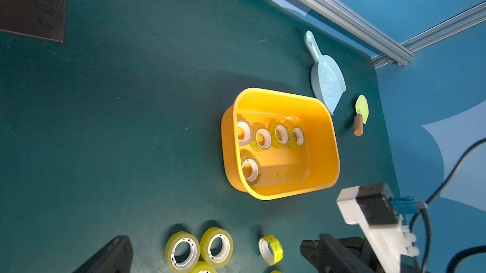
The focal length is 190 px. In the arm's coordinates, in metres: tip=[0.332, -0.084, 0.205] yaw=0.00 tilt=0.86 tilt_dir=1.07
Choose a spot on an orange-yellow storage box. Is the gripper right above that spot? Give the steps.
Orange-yellow storage box: at (320, 127)
Going straight down, the gripper lands at: (155, 199)
Gap right in the image ≈ 0.315 m
Gap up in the image ≈ 0.122 m
Image right, in the arm's axes = (cos(yaw), sin(yaw)) = (cos(0.00), sin(0.00)) = (1.000, 0.000)
Image up, in the arm's axes = (-sin(yaw), cos(yaw)) = (0.000, 1.000)
Move = gap right × image right + gap up × image up = 0.315 × (1.000, 0.000) + 0.122 × (0.000, 1.000) = (0.315, 0.122) m
New position = tip + move = (0.332, -0.084) + (0.315, 0.122) = (0.647, 0.038) m
Length of the move = √(0.315² + 0.122²) = 0.338 m
Lined up (within 0.02 m)? 0.338 ≥ 0.02, so no
